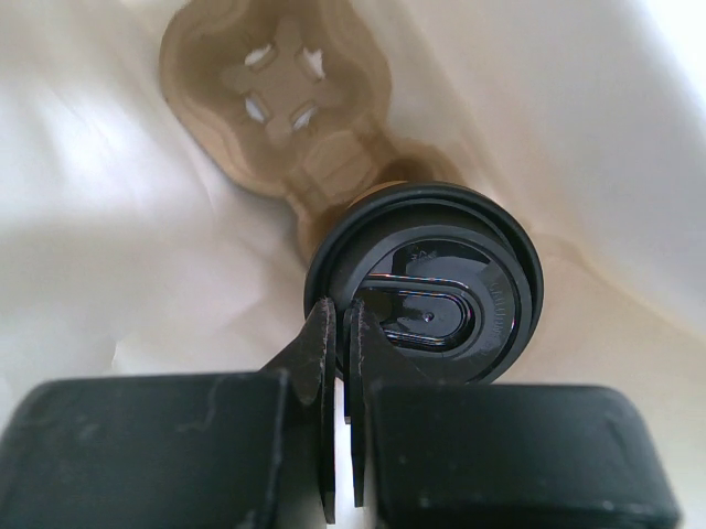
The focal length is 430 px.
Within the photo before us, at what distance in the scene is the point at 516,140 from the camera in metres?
0.303

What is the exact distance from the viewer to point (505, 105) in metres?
0.295

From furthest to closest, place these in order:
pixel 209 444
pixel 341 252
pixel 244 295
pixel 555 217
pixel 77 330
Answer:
pixel 555 217 > pixel 244 295 > pixel 77 330 > pixel 341 252 > pixel 209 444

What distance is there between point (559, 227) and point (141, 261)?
0.934 feet

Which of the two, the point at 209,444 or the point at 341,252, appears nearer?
the point at 209,444

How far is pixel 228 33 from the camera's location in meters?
0.228

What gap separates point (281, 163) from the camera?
249mm

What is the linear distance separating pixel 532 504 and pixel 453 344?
0.443 ft

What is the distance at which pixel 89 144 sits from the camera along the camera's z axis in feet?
0.740

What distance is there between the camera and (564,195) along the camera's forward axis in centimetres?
31.4

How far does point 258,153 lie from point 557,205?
217mm

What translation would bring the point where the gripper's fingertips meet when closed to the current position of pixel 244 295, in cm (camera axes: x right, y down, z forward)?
(-6.5, 0.2, 11.8)

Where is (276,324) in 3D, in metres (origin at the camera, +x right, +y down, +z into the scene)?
(-0.050, 0.039, 0.278)

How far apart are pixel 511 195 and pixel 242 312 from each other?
0.208 m

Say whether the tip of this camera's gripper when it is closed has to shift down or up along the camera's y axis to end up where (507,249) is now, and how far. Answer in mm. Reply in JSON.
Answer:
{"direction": "up", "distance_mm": 23}

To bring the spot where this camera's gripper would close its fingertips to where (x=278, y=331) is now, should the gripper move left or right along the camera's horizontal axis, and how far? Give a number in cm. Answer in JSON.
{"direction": "left", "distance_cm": 4.6}

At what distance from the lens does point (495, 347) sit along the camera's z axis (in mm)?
161

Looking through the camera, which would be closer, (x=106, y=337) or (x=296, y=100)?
(x=106, y=337)

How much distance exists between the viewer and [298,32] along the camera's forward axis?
238 millimetres

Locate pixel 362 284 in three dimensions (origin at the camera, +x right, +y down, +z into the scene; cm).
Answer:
(0.3, 0.7, 14.9)

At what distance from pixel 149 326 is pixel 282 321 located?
0.080m

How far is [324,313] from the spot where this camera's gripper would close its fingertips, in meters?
0.019

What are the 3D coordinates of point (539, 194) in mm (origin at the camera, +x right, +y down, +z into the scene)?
(136, -51, 316)

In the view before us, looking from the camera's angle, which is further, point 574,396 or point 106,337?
point 106,337

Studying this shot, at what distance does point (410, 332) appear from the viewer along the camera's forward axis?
0.160 m

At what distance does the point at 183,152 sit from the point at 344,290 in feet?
0.532

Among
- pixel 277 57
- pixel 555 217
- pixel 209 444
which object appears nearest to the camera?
pixel 209 444
